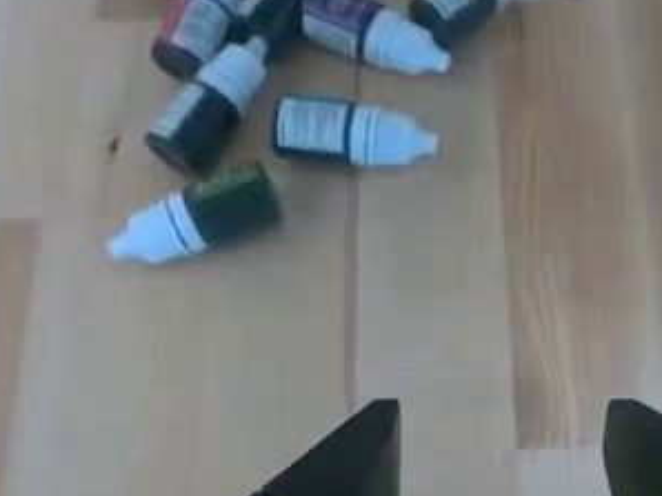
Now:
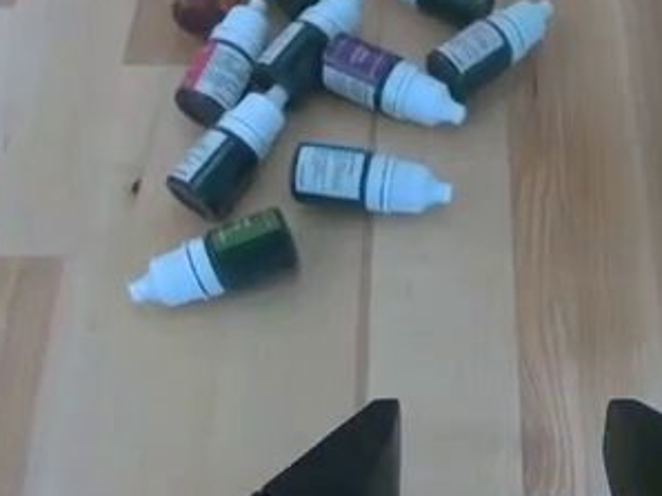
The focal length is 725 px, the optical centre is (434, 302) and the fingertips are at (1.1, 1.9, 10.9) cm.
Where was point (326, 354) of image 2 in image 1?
[314, 311]
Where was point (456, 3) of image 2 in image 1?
out of view
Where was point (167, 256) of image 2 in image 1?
[146, 213]
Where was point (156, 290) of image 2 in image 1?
[137, 247]
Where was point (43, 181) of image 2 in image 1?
[17, 141]
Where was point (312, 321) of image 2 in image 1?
[298, 274]
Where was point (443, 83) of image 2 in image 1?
[426, 30]
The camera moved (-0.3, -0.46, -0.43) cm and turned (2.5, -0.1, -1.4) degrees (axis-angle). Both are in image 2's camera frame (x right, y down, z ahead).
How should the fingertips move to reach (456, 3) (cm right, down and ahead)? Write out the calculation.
Match in image 1: out of view, so can't triangulate
Depth by eye ~ 24.4 cm
Right of the camera = (x - centre x) * depth / focal length = (456 - 434) * 24.4 / 725 = 0.7 cm
Down from the camera = (y - centre y) * depth / focal length = (3 - 302) * 24.4 / 725 = -10.1 cm
Offset = (right, down, depth) - fingertips = (0.7, -10.1, 24.4) - (1.1, 1.9, 10.9) = (-0.4, -12.0, 13.5) cm
Between the fingers? no
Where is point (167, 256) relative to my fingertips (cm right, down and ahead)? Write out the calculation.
Match in image 1: (146, 213)
Lens distortion: small, but there's too little parallax to triangulate reliably
Depth by eye ~ 20.8 cm
Right of the camera = (x - centre x) * depth / focal length = (167 - 434) * 20.8 / 725 = -7.7 cm
Down from the camera = (y - centre y) * depth / focal length = (256 - 302) * 20.8 / 725 = -1.3 cm
Offset = (right, down, depth) - fingertips = (-7.7, -1.3, 20.8) - (1.1, 1.9, 10.9) = (-8.8, -3.2, 9.9) cm
Between the fingers? no
